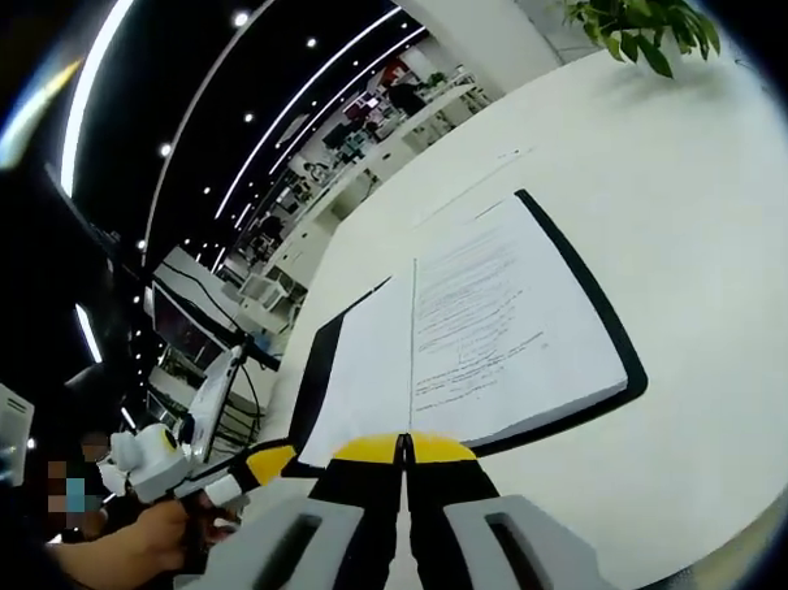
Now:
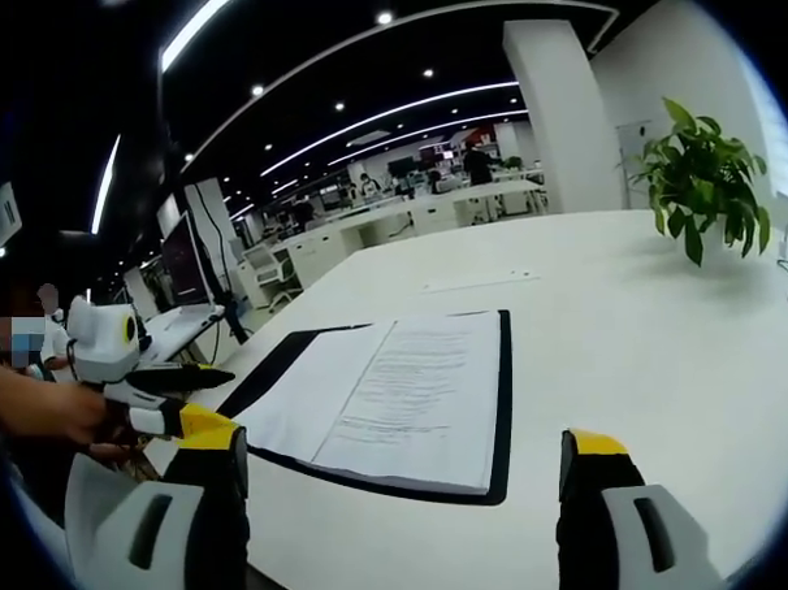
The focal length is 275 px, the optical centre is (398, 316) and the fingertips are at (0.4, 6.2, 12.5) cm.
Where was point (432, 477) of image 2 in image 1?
[560, 399]
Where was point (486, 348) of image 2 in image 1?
[527, 231]
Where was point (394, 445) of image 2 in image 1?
[493, 385]
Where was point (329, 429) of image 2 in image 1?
[409, 406]
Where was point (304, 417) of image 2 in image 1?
[375, 407]
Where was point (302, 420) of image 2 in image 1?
[374, 412]
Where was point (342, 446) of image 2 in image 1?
[434, 416]
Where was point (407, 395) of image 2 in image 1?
[474, 323]
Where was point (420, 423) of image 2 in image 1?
[507, 344]
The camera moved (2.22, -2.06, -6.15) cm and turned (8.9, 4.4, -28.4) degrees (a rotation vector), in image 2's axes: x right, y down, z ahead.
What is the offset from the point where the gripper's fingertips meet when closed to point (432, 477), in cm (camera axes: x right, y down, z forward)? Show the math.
Same point in image 1: (560, 399)
Lens distortion: too large to triangulate
Depth by eye ≈ 20.8 cm
Right of the camera ≈ 3.0 cm
Down from the camera ≈ 14.0 cm
From the fingertips = (right, down, depth) − fingertips = (3.0, 14.0, 20.8) − (0.4, 6.2, 12.5) = (2.6, 7.8, 8.3) cm
If I closed now, would that point be between the fingertips? no
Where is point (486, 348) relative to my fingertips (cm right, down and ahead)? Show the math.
Same point in image 1: (527, 231)
Lens distortion: too large to triangulate
Depth by eye ≈ 34.9 cm
Right of the camera ≈ 11.7 cm
Down from the camera ≈ 4.4 cm
From the fingertips = (right, down, depth) − fingertips = (11.7, 4.4, 34.9) − (0.4, 6.2, 12.5) = (11.3, -1.8, 22.4) cm
If I closed now, would that point be between the fingertips? no
